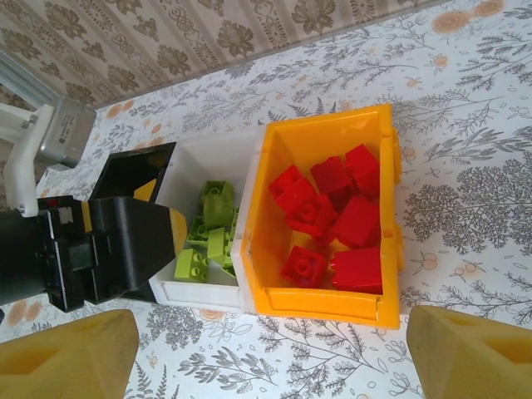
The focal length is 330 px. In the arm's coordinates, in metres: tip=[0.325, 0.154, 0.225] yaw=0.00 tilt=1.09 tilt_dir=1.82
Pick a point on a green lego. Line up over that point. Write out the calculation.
Green lego: pixel (193, 266)
Going straight down, the gripper lands at: (388, 379)
Gap right in the image ≈ -0.174 m
Gap up in the image ≈ 0.115 m
Image right, in the arm's axes = (cos(yaw), sin(yaw)) = (cos(0.00), sin(0.00)) = (1.000, 0.000)
Image up, in the arm's axes = (-sin(yaw), cos(yaw)) = (0.000, 1.000)
Move = gap right × image right + gap up × image up = -0.174 × (1.000, 0.000) + 0.115 × (0.000, 1.000) = (-0.174, 0.115) m
Goal = tip + move = (0.325, 0.154) + (-0.174, 0.115) = (0.151, 0.269) m
Length of the move = √((-0.174)² + 0.115²) = 0.209 m
Lined up already (within 0.02 m)? 0.209 ≥ 0.02, so no
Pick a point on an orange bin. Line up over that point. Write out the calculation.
Orange bin: pixel (303, 141)
Going straight down, the gripper lands at: (388, 379)
Gap right in the image ≈ -0.028 m
Gap up in the image ≈ 0.209 m
Image right, in the arm's axes = (cos(yaw), sin(yaw)) = (cos(0.00), sin(0.00)) = (1.000, 0.000)
Image up, in the arm's axes = (-sin(yaw), cos(yaw)) = (0.000, 1.000)
Move = gap right × image right + gap up × image up = -0.028 × (1.000, 0.000) + 0.209 × (0.000, 1.000) = (-0.028, 0.209) m
Goal = tip + move = (0.325, 0.154) + (-0.028, 0.209) = (0.297, 0.363) m
Length of the move = √((-0.028)² + 0.209²) = 0.211 m
Lined up already (within 0.02 m)? 0.211 ≥ 0.02, so no
